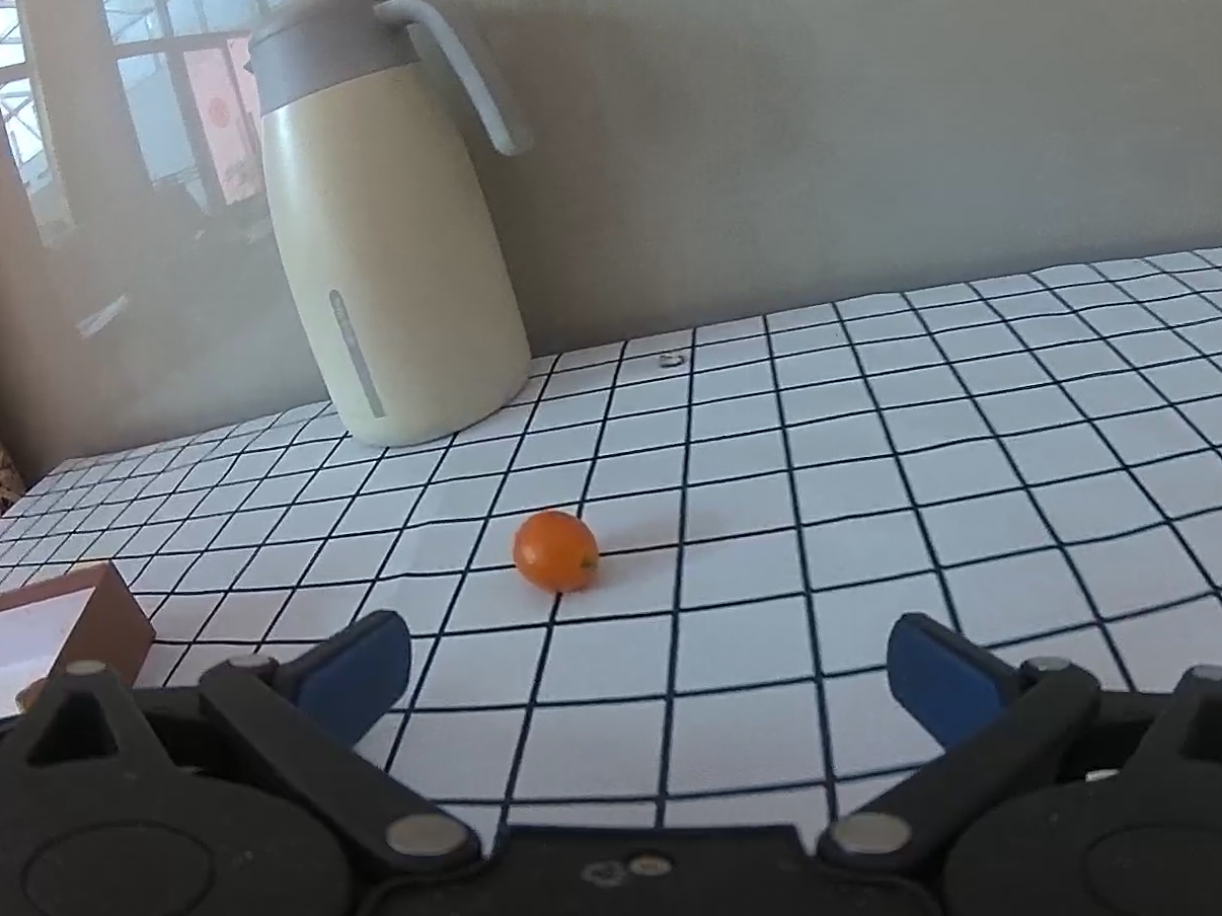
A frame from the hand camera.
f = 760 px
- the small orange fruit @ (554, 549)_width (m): 0.03
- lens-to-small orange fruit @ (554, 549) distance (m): 0.28
